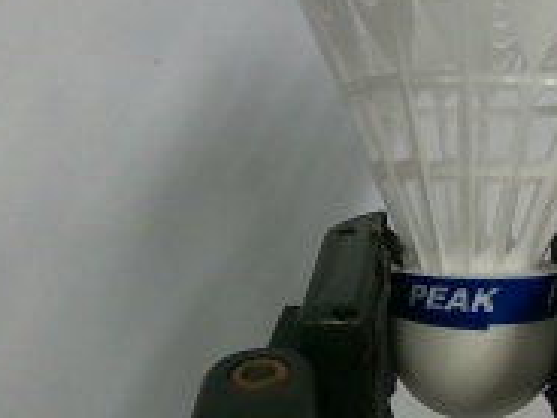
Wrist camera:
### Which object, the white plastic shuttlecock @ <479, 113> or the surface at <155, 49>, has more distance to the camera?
the surface at <155, 49>

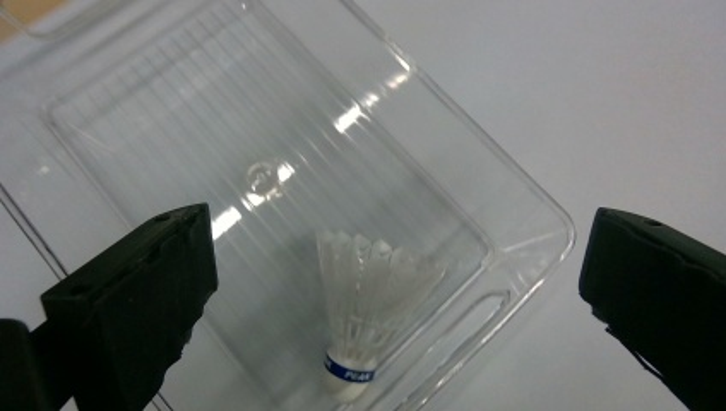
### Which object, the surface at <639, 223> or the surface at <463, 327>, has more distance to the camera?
the surface at <463, 327>

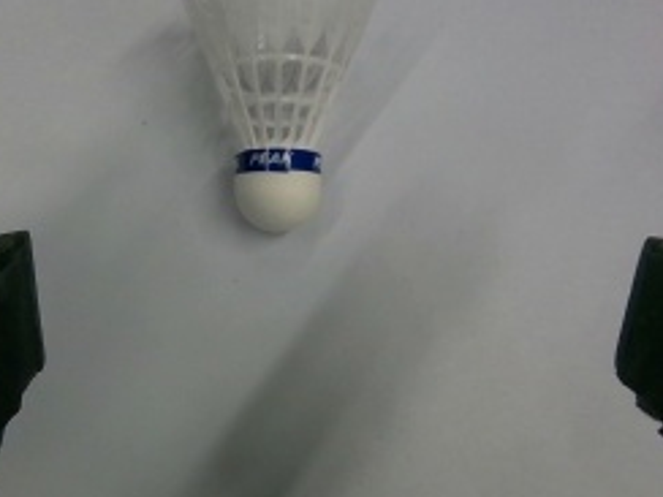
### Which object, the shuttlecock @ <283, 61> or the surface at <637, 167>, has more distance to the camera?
the surface at <637, 167>

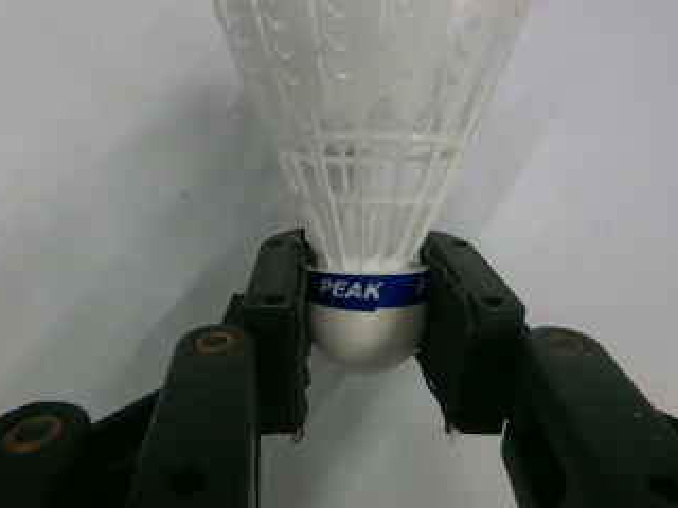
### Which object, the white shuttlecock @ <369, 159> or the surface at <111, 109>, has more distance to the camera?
the surface at <111, 109>

